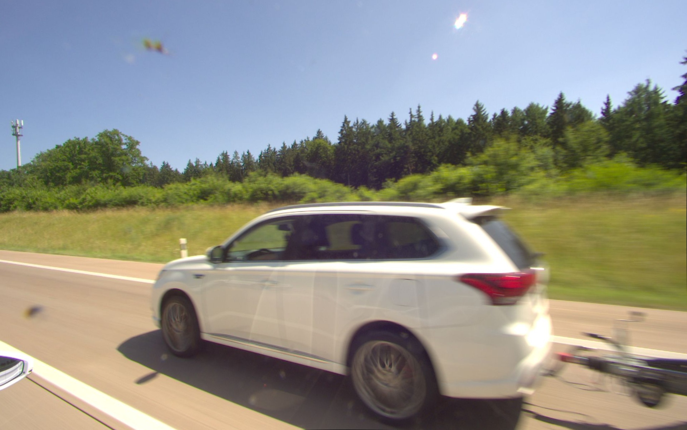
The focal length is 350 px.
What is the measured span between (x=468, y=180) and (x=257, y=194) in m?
15.9

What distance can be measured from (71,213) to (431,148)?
6433 centimetres

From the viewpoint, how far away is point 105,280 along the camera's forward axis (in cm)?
979

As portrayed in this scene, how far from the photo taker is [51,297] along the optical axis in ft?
24.4

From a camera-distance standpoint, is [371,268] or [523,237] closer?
[523,237]

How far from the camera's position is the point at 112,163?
76.9 metres

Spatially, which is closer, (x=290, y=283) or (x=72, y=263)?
(x=290, y=283)

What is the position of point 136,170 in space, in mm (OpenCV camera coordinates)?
(-46339, -10983, 78587)

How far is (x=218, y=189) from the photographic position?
102 feet

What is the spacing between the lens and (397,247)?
3007mm

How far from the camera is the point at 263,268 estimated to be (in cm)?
343

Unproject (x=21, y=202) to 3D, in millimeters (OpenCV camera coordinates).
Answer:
(-48621, -2719, 52989)

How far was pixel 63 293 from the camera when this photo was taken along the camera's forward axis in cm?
792

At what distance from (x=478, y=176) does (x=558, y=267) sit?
18.8 meters

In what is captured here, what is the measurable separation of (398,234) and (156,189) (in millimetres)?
43175

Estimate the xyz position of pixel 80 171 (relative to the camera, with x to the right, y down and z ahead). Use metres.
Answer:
(-57.48, -10.59, 76.58)

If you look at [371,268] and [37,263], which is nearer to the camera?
[371,268]

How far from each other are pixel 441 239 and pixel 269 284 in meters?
1.76

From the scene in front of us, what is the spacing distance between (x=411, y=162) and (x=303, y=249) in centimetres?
7891

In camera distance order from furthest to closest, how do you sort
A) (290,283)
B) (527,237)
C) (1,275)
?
1. (1,275)
2. (290,283)
3. (527,237)

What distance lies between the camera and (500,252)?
2383 mm

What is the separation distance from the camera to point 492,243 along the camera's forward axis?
2.41 metres

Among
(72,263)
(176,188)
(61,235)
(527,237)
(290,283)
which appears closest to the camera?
(527,237)
